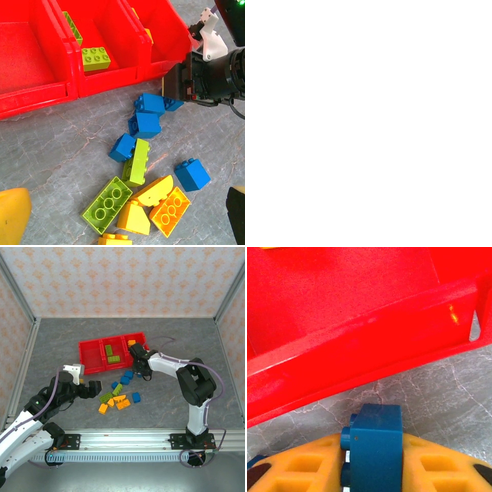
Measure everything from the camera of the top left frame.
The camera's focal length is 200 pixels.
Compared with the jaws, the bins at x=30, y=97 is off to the left.
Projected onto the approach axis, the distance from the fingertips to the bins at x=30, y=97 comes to 159 millimetres.
